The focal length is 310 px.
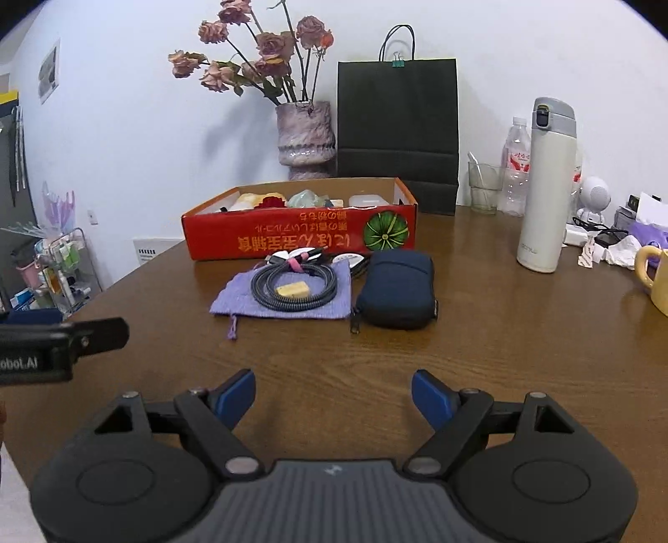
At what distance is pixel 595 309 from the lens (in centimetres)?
26.6

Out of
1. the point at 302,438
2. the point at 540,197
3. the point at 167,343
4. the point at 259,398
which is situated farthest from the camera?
the point at 540,197

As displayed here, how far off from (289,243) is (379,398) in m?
0.252

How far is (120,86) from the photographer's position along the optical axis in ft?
2.473

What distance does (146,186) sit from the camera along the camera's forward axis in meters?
0.950

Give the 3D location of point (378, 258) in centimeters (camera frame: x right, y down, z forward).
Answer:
(4.4, -4.4, 32.0)

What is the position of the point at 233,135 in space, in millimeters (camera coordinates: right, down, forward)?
(-288, -466, 751)

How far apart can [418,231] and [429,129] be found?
214 millimetres

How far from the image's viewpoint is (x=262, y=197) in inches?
20.49

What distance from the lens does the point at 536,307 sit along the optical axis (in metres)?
0.279

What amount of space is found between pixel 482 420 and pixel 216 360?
0.702 ft

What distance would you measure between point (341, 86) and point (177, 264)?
1.513ft

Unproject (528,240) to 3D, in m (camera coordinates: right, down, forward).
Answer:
(0.247, -0.078, 0.339)

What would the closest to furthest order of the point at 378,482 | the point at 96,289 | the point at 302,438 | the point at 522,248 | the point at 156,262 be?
the point at 378,482
the point at 302,438
the point at 522,248
the point at 156,262
the point at 96,289

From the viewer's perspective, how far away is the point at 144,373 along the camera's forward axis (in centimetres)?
22.2

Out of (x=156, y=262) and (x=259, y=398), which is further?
(x=156, y=262)

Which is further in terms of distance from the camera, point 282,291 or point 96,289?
point 96,289

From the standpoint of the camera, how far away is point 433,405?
108 mm

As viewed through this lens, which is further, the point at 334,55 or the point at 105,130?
the point at 105,130

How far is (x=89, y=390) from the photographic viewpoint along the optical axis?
201mm

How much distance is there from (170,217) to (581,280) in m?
1.175

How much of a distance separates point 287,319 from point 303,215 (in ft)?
0.480

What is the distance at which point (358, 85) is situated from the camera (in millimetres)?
508
